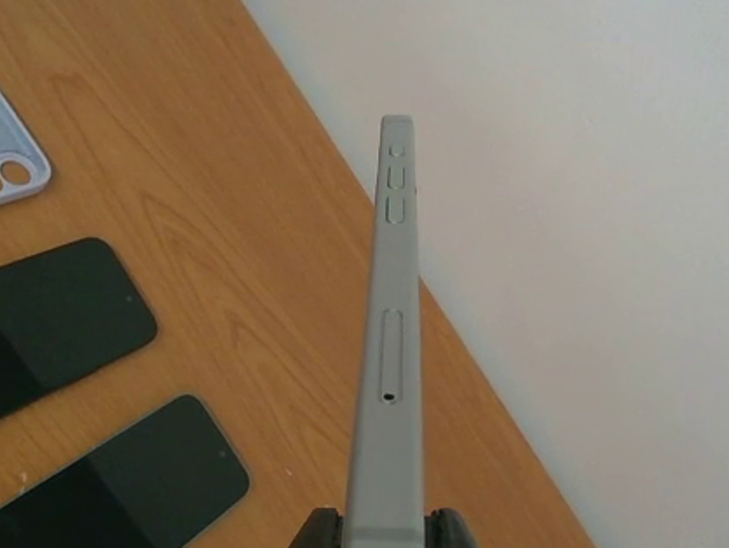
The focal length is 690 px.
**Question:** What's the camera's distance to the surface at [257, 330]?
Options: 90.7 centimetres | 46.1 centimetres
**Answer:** 46.1 centimetres

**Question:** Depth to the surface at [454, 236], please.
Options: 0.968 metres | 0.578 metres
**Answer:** 0.578 metres

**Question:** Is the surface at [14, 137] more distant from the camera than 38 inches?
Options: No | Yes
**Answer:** No

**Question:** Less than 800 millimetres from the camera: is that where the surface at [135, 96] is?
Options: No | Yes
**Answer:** Yes

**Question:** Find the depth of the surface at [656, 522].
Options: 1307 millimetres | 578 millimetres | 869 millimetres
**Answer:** 578 millimetres

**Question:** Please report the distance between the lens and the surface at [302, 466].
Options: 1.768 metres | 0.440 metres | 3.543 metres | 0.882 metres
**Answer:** 0.440 metres

